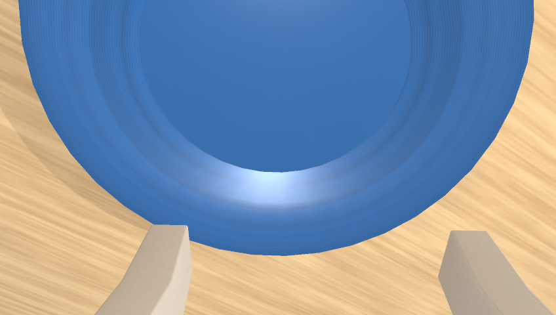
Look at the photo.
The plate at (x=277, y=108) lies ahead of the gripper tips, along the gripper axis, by 0.141 m.
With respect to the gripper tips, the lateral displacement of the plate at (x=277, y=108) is 0.011 m left.
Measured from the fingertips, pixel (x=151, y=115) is 0.164 m away.
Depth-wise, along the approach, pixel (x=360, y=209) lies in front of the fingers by 0.130 m.
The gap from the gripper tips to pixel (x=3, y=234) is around 0.274 m.
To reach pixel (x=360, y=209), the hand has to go right.
